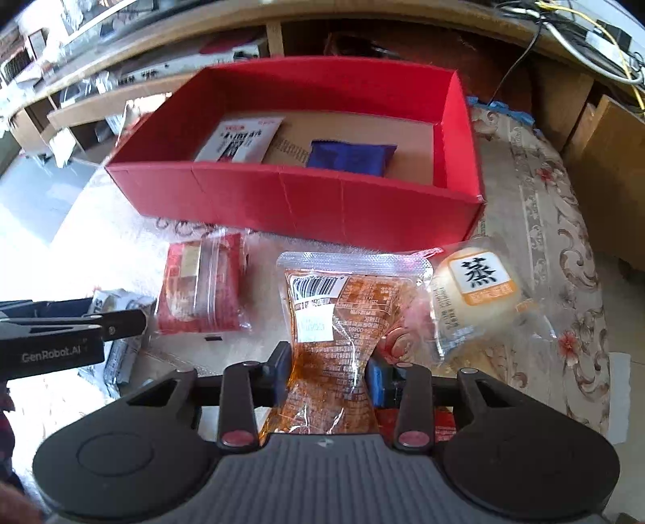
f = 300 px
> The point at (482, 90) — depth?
Approx. 30.6 centimetres
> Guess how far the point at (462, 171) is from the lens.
Approx. 17.8 centimetres
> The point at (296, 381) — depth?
Approx. 12.0 centimetres
